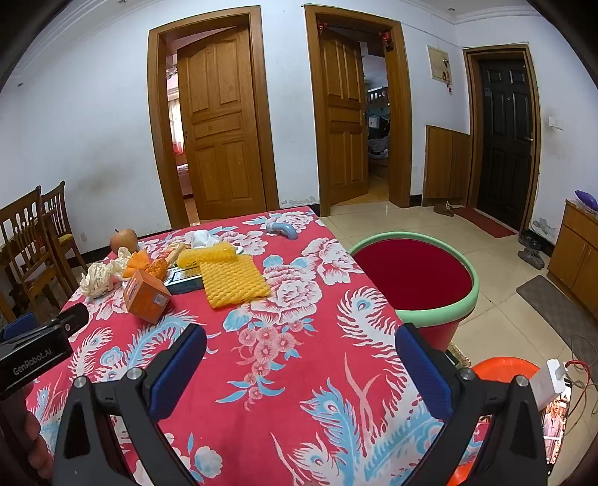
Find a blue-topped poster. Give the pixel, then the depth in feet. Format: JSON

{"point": null, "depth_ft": null}

Based on this photo, what's the distance between the red bin located at x=415, y=276 and the spot at x=388, y=348? Measure in feet. Format: JSON

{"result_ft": 1.0}

What's the range from the camera to the spot at x=166, y=202? Measure in feet. Format: JSON

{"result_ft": 5.5}

